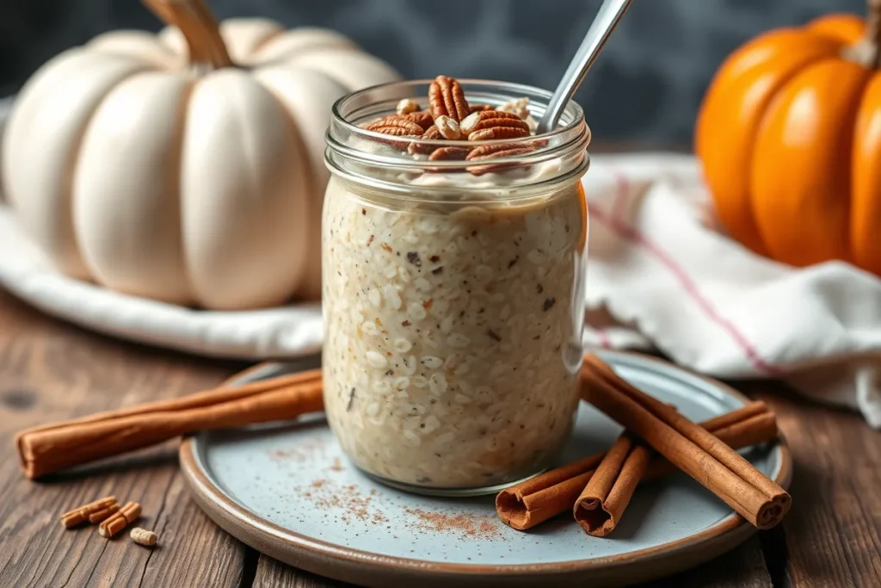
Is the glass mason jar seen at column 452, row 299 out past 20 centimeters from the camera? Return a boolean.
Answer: True
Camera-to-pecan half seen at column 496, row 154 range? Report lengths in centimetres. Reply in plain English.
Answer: Seen from the camera, the pecan half seen at column 496, row 154 lies at a depth of 45.6 centimeters.
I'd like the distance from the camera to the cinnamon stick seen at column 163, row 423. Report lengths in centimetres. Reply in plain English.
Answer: The distance between the lens and the cinnamon stick seen at column 163, row 423 is 52.1 centimeters.
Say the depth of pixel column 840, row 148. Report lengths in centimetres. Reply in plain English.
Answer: Measured from the camera, pixel column 840, row 148 is 65.4 centimeters away.
